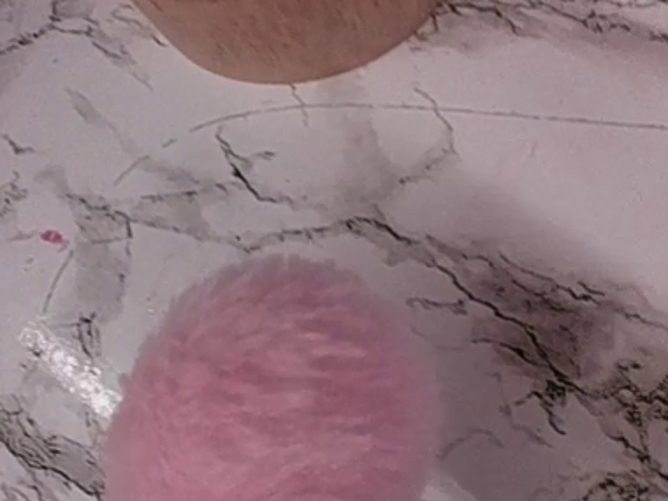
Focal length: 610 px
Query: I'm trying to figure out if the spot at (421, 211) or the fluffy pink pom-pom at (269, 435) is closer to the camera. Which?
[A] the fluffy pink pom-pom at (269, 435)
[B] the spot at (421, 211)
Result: [A] the fluffy pink pom-pom at (269, 435)
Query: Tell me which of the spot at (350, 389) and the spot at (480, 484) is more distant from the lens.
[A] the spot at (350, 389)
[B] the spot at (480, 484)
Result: [B] the spot at (480, 484)
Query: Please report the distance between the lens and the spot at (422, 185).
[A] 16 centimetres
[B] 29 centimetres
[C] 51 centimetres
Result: [A] 16 centimetres
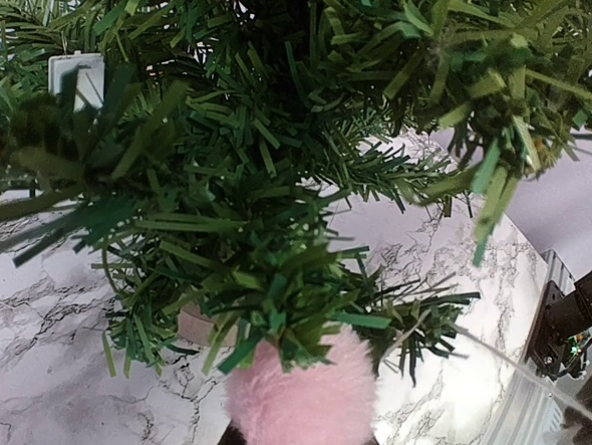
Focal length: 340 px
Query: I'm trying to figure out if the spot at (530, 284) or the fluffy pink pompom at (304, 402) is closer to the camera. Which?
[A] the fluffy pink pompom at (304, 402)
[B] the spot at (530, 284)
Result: [A] the fluffy pink pompom at (304, 402)
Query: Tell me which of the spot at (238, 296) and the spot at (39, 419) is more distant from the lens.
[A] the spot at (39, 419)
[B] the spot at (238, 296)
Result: [A] the spot at (39, 419)
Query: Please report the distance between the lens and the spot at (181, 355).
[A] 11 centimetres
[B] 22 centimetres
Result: [B] 22 centimetres
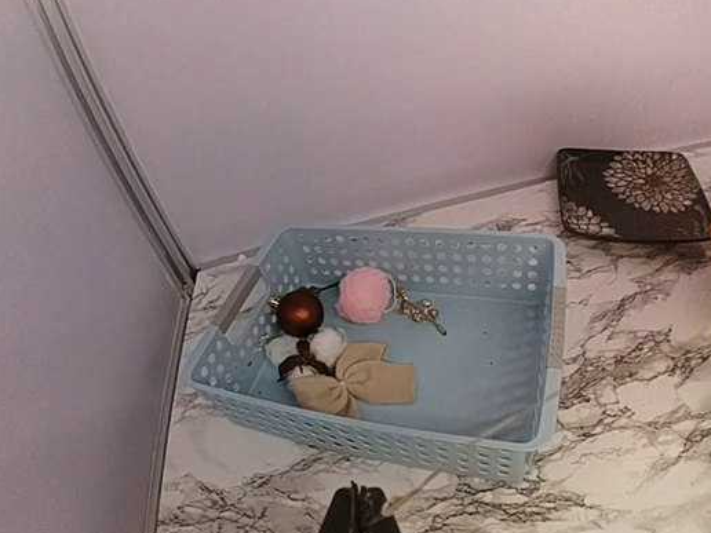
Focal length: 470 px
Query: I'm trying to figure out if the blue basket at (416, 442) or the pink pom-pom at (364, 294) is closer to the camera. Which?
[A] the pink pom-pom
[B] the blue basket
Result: [B] the blue basket
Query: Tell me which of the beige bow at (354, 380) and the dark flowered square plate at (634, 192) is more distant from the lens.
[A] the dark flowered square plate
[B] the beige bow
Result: [A] the dark flowered square plate
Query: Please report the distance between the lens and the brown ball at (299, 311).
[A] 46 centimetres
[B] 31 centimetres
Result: [A] 46 centimetres
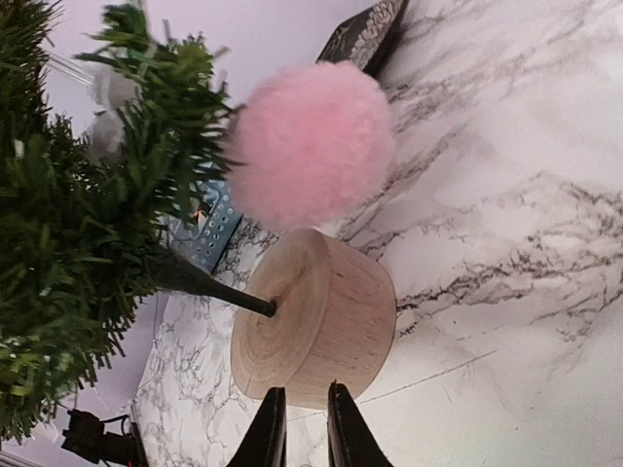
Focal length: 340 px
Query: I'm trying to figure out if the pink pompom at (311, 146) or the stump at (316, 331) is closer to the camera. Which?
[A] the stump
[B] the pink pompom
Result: [B] the pink pompom
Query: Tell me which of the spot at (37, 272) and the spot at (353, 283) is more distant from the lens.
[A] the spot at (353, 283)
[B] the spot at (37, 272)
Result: [A] the spot at (353, 283)
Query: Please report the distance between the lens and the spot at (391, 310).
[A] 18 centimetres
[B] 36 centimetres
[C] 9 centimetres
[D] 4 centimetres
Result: [A] 18 centimetres
